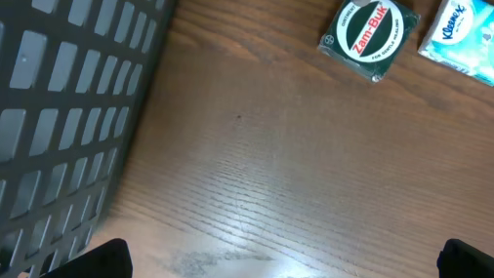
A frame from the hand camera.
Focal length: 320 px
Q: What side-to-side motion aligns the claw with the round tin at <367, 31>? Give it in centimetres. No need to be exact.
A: 7 centimeters right
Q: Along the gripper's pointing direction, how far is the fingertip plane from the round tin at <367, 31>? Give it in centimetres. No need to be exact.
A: 21 centimeters
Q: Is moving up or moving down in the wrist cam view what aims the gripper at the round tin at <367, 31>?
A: up
